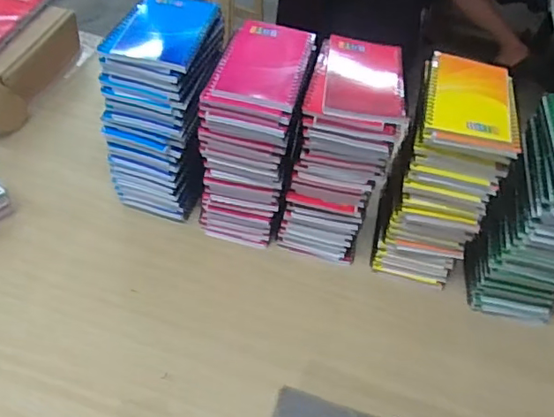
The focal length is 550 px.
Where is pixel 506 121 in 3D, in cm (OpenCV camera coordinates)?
(22.9, -8.7, 55.0)

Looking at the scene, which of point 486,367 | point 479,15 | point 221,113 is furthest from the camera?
point 479,15

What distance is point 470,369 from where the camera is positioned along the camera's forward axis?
2.013 feet

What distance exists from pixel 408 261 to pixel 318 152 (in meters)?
0.195

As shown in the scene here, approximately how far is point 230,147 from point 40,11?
1.765 feet

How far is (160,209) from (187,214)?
0.037 meters

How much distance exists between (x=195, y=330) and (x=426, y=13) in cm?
208.5

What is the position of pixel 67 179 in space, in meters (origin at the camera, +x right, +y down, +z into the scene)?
(-0.293, -0.040, 0.770)

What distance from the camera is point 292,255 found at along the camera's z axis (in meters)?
0.726

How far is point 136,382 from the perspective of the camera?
0.574 metres

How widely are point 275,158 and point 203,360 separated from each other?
0.768ft

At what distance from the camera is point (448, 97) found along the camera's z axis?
56.8 centimetres

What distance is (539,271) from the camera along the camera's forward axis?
2.022 feet

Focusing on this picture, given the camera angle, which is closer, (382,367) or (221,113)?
(221,113)

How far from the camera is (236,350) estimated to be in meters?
0.622

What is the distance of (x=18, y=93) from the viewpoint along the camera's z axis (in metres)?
0.831

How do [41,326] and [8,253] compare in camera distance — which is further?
[8,253]

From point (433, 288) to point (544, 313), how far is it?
0.438 ft

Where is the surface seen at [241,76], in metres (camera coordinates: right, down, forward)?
(-0.036, -0.134, 0.561)

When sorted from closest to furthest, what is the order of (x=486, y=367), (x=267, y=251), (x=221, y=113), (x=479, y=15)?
(x=221, y=113), (x=486, y=367), (x=267, y=251), (x=479, y=15)

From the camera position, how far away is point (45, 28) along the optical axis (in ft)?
2.914

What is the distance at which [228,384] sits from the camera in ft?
1.937

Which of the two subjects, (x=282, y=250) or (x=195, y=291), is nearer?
(x=195, y=291)
